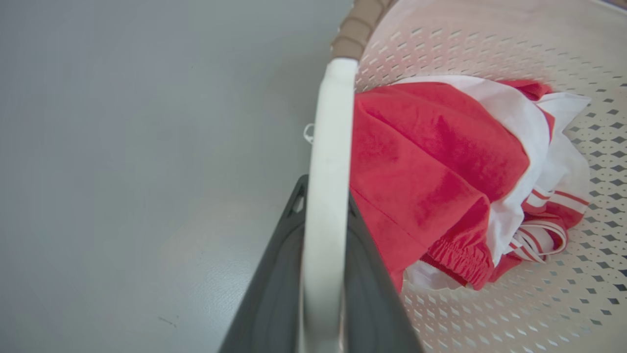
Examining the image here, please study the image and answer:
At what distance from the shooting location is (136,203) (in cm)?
22.6

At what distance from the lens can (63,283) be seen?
8.84 inches

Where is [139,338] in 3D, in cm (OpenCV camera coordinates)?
(-17.8, 17.6, 23.6)

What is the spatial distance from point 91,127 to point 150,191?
0.267ft

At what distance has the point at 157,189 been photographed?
22.7 centimetres

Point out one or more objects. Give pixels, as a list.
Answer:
- white side handle (330, 127)

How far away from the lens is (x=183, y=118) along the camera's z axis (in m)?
0.223

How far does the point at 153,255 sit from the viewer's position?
23.2 cm

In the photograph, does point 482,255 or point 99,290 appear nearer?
point 482,255

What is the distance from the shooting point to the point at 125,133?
0.724 ft

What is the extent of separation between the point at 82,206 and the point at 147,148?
0.087m

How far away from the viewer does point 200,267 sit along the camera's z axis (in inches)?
9.32

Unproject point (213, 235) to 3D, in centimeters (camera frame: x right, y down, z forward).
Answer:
(-9.8, 6.7, 23.6)

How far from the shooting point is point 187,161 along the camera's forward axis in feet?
0.746

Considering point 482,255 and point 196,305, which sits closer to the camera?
point 482,255

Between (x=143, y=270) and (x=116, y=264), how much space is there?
27 mm

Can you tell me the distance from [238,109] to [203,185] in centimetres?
8.2
